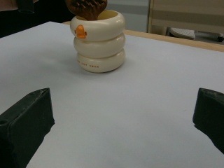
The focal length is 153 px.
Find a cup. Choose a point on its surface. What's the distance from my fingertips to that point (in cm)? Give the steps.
Where the fingertips would meet: at (121, 92), depth ≈ 11.2 cm
Cup: at (100, 42), depth ≈ 26.5 cm
Forward = object depth - fingertip depth = 26.5 - 11.2 = 15.3 cm
Right of the fingertips ≈ -2.4 cm
Down from the fingertips ≈ -7.9 cm
Total distance = √(forward² + right² + down²) = √(15.3² + (-2.4)² + (-7.9)²) = 17.4 cm
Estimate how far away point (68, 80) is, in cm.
29.1
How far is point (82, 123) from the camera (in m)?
0.209
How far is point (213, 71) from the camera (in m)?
0.285
